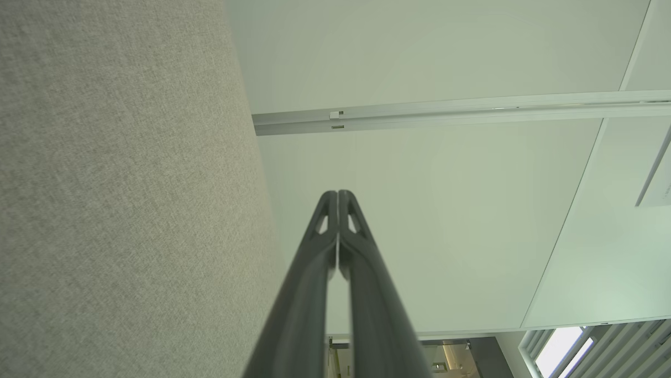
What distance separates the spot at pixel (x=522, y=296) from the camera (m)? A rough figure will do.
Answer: The camera is 1.10 m from the spot at pixel (x=522, y=296).
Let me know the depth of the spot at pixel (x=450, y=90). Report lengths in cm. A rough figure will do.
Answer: 68 cm from the camera.
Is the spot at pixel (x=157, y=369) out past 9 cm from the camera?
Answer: yes
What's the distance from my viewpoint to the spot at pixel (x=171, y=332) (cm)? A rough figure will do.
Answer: 20 cm or so.
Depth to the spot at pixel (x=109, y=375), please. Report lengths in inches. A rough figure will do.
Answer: Close to 6 in.
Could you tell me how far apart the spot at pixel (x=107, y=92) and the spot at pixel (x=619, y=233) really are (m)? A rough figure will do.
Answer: I'd say 1.46 m.
